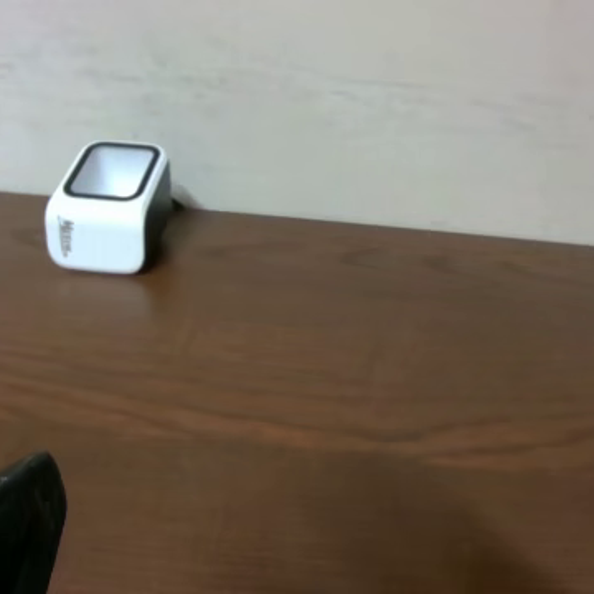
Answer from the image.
Operator check: the scanner @ column 108, row 208 left or right of TCP? left
How much does the wrist need to advance for the fingertips to be even with the scanner @ column 108, row 208? (Unit: inches) Just the number. 14.6
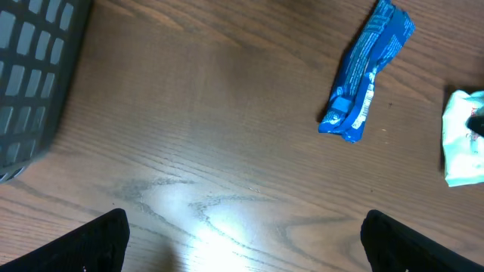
Operator check: the blue packet @ column 365, row 72 left or right of TCP? right
How much does the wrist need to advance for the fingertips to be even with the blue packet @ column 365, row 72? (Unit: inches) Just the number. 9.1
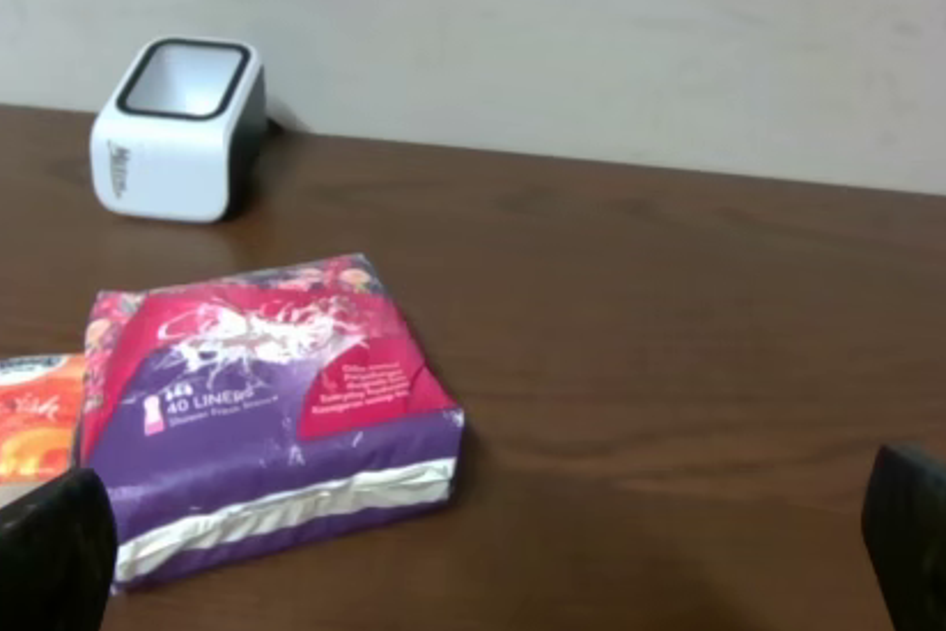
Operator check: the scanner @ column 175, row 125 left or right of TCP? left
How much does the wrist need to advance for the fingertips to be even with the scanner @ column 175, row 125? (Unit: inches) Just the number. 14.8
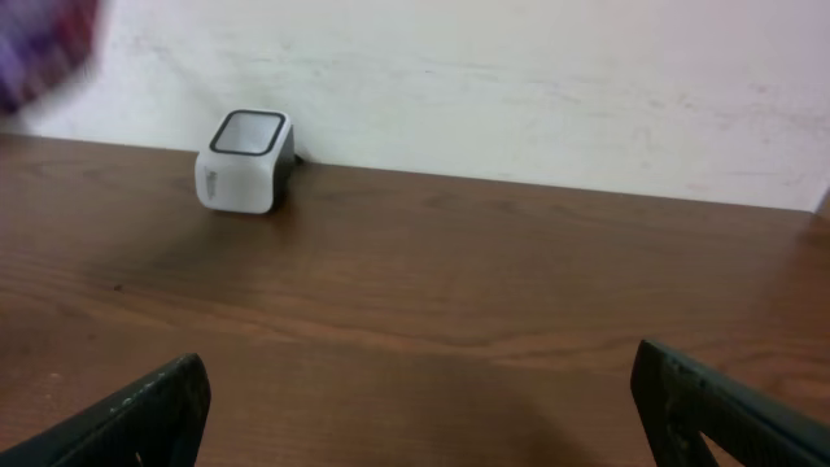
Operator check: the small white scanner @ column 244, row 161 left or right of TCP? left
How much does the wrist need to advance for the fingertips to be even with the small white scanner @ column 244, row 161? (Unit: inches) Just the number. 14.6
